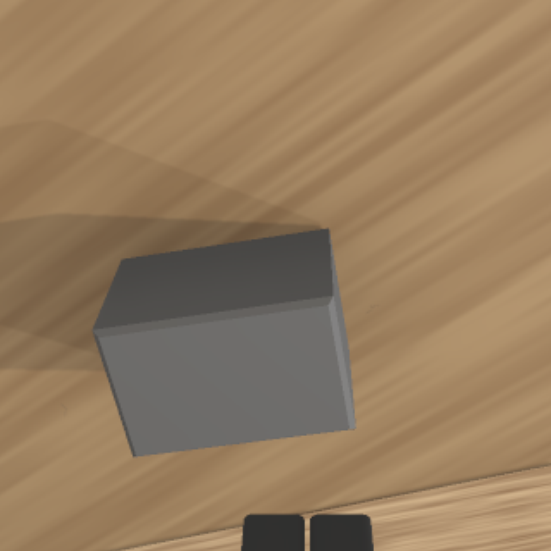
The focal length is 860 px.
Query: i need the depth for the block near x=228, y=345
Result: 18.1 cm
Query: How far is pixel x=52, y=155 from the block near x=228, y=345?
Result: 6.3 cm
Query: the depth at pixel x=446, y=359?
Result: 22.3 cm
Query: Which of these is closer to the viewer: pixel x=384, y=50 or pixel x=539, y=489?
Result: Pixel x=384, y=50
